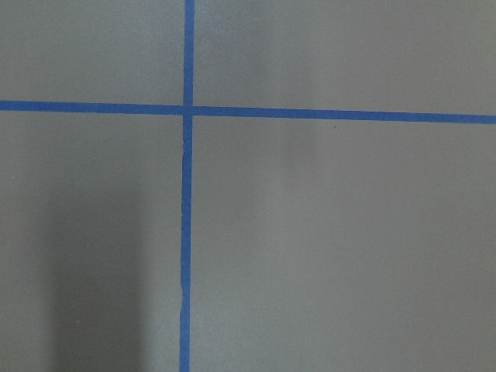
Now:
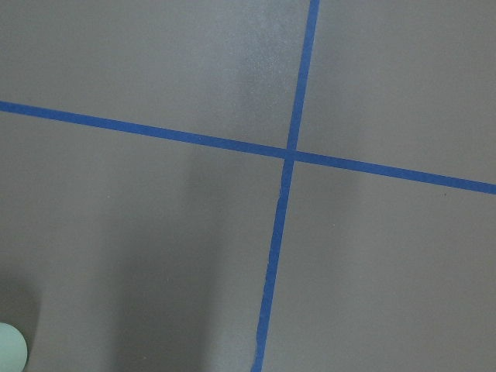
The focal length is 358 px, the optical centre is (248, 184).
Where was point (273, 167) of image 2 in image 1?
[172, 124]
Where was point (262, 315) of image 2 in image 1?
[183, 263]
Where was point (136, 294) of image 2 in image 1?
[58, 265]
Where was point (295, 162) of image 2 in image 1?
[193, 117]
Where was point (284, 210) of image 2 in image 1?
[190, 163]
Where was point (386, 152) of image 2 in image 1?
[277, 95]
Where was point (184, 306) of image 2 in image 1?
[107, 268]
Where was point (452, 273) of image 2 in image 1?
[349, 196]
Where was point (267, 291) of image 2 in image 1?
[185, 240]
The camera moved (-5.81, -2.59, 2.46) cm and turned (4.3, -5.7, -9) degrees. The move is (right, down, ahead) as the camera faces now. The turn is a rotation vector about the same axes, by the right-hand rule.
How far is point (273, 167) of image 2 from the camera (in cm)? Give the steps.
Match in image 1: (172, 124)
Lens distortion: small
Corrected for the turn = (172, 124) rotated by (-4.3, 5.7, 9) degrees = (217, 144)
Shift in x = 217 - 273 = -56 px
Pixels from centre = 217 - 248 = -31 px
Depth = (focal length × move right - pixels from centre × move ahead) / shift = (358 × (-5.81) - (-31) × 2.46) / (-56) = (-2079.98 - (-76.26)) / (-56) = -2003.72 / (-56) = 35.8 cm
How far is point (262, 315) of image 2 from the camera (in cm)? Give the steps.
Match in image 1: (183, 263)
Lens distortion: small
Corrected for the turn = (183, 263) rotated by (-4.3, 5.7, 9) degrees = (205, 282)
Shift in x = 205 - 262 = -57 px
Pixels from centre = 205 - 248 = -43 px
Depth = (focal length × move right - pixels from centre × move ahead) / shift = (358 × (-5.81) - (-43) × 2.46) / (-57) = (-2079.98 - (-105.78)) / (-57) = -1974.2 / (-57) = 34.6 cm
